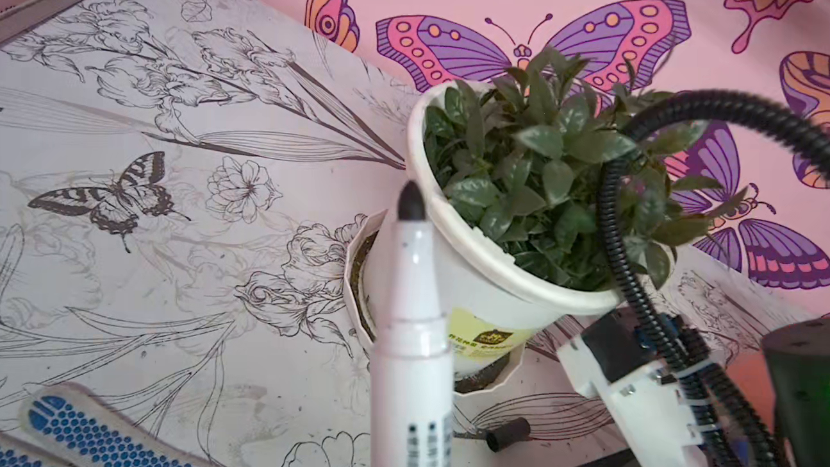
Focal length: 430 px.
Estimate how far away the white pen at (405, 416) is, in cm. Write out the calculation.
Real size ≈ 1.2 cm
Opposite edges: (372, 416), (451, 416)
Apparent size = 451 - 372 = 79 px
Distance from the camera = focal length · real size / apparent size = 430 · 1.2 / 79 = 6.5 cm
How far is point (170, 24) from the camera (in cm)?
41.6
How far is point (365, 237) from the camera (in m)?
0.340
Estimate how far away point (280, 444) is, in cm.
26.3
